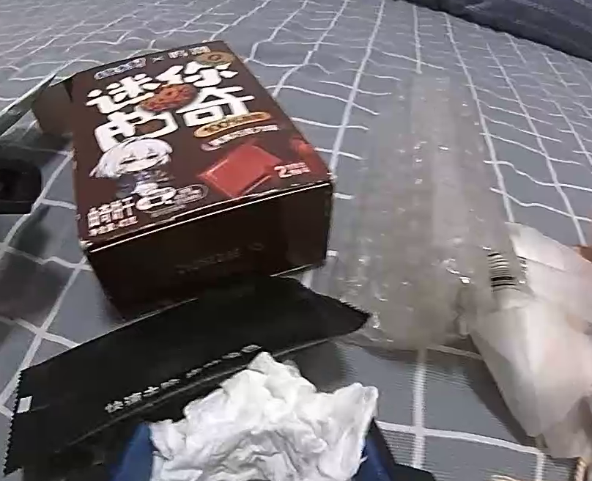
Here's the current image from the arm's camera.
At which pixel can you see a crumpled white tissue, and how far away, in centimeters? x=267, y=435, 10.7cm
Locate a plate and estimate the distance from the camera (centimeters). Plate not found
